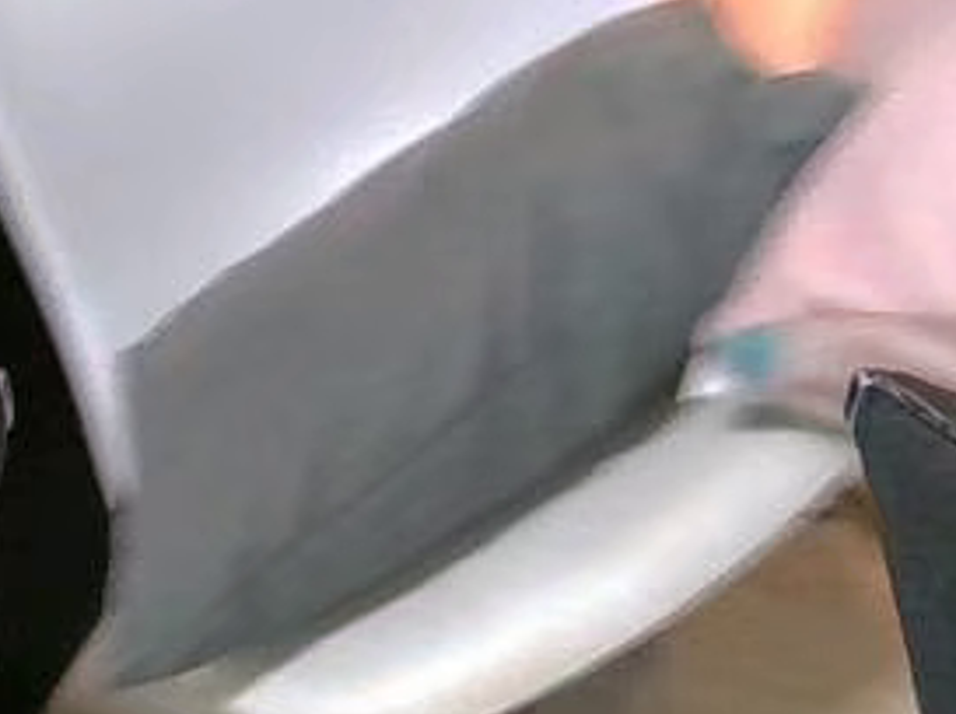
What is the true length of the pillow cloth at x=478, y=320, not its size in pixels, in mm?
Approximately 383 millimetres.
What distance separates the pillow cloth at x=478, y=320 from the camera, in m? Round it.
Estimated at 0.62 metres.
